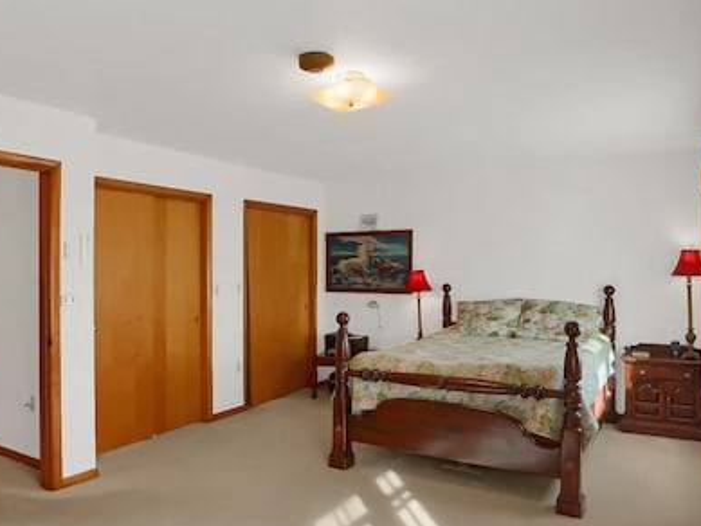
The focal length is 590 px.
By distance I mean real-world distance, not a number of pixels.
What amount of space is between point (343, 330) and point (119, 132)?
6.62 feet

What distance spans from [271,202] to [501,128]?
94.6 inches

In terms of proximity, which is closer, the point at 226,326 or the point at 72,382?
the point at 72,382

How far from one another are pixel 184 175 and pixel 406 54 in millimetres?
2576

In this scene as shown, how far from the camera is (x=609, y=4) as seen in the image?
7.24ft

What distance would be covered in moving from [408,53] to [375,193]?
3.60 m

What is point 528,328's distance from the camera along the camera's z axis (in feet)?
16.7

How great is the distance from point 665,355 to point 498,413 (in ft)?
6.91

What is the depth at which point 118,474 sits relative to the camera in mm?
3648

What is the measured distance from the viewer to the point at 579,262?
5.30 meters

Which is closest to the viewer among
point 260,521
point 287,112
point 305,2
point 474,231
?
point 305,2

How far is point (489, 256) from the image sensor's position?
18.6ft

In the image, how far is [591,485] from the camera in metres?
3.62

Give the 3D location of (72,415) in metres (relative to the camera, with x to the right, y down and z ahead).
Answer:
(-1.69, 0.92, 3.51)

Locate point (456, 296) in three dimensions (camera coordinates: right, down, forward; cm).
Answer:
(102, 32, 582)

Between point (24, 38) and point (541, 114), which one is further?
point (541, 114)

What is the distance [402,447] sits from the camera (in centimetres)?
370

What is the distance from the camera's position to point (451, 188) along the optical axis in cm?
585

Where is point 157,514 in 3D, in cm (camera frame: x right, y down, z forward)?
(-102, 133, 308)

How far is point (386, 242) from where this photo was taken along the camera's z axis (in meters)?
6.14

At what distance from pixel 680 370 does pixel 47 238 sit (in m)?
4.48

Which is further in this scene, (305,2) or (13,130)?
(13,130)

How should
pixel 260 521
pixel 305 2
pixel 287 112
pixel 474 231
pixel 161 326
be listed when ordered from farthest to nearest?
pixel 474 231 > pixel 161 326 > pixel 287 112 > pixel 260 521 > pixel 305 2
